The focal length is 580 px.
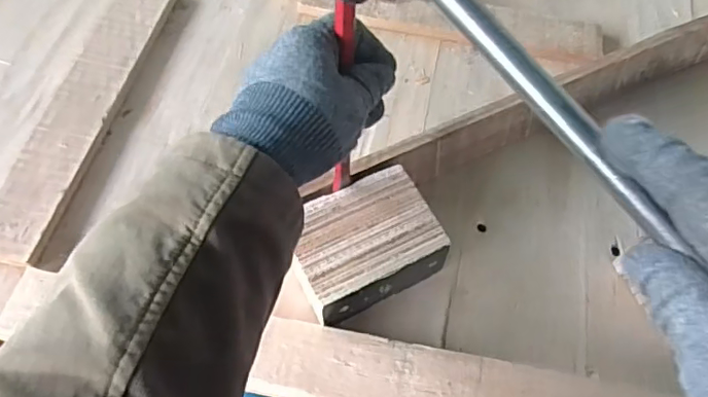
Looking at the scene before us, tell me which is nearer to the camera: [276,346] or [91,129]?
[276,346]

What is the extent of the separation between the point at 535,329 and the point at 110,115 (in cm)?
45.8

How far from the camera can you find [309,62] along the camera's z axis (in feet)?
1.114

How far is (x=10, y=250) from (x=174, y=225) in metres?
0.307

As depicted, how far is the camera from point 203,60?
0.649 meters

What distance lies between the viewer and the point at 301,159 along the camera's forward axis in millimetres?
329

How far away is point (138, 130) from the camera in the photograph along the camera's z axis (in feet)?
1.970

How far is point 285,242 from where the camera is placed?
13.09 inches

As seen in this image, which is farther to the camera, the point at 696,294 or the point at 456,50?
the point at 456,50

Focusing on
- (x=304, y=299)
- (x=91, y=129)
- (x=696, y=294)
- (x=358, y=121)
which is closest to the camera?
(x=696, y=294)

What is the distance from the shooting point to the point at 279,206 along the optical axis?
32.1cm

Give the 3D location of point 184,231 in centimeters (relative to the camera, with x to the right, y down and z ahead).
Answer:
(-8.3, 1.6, 29.0)

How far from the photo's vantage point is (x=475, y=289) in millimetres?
513

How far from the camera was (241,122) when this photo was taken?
32.8cm

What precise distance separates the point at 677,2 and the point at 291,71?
600 mm

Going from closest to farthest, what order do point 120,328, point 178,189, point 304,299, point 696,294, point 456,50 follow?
point 696,294 → point 120,328 → point 178,189 → point 304,299 → point 456,50

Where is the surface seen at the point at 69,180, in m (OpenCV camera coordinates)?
(-0.262, -0.017, 0.552)

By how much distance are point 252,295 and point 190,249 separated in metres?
0.046

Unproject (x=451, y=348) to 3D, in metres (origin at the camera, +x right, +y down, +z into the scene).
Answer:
(0.082, 0.126, 0.489)

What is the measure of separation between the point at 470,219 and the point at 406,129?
4.59 inches

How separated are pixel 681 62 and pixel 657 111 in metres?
0.060

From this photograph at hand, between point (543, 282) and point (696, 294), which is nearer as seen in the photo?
point (696, 294)

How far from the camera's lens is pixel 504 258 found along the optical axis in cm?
52.9
